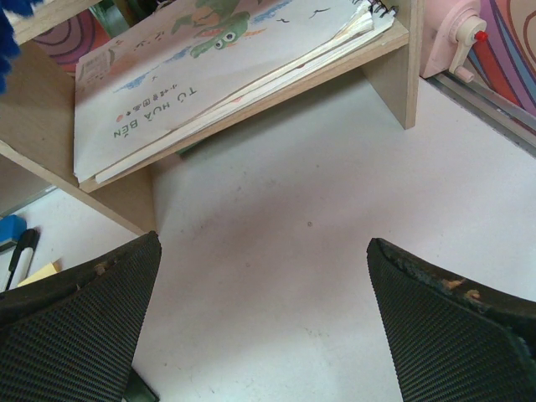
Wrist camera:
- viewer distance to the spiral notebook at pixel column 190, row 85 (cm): 29
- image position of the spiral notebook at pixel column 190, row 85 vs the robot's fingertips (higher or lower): higher
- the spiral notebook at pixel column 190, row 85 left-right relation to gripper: left
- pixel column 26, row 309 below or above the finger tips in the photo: below
